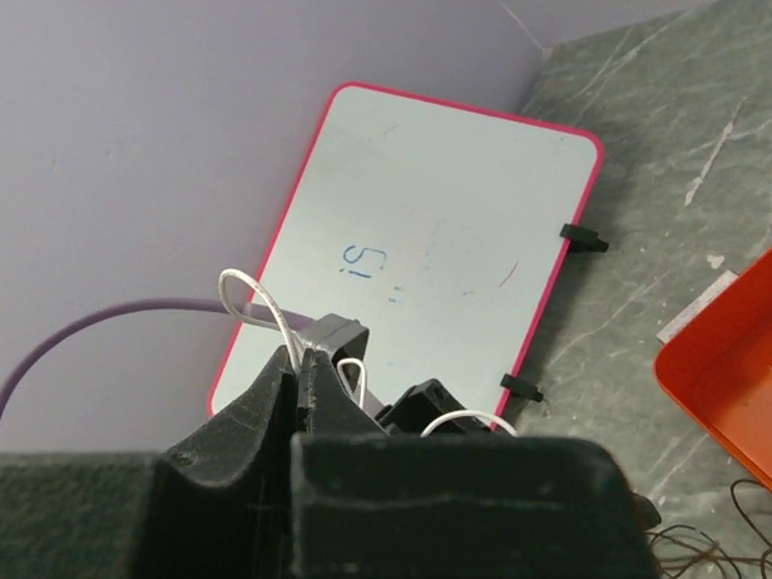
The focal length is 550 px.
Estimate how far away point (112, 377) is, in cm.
59.8
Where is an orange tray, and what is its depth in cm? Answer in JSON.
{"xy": [752, 364], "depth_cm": 37.0}
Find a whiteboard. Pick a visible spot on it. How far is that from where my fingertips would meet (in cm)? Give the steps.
Where the fingertips would meet: pixel (304, 364), depth ≈ 14.9 cm
Whiteboard: pixel (416, 248), depth ≈ 56.0 cm
Ahead = object depth - fingertip depth = 56.0 - 14.9 = 41.1 cm
Right of the fingertips ≈ 10.0 cm
Down from the fingertips ≈ -6.7 cm
Total distance = sqrt(ahead^2 + right^2 + down^2) = sqrt(41.1^2 + 10.0^2 + (-6.7)^2) = 42.8 cm
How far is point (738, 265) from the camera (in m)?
0.407
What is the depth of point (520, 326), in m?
0.510
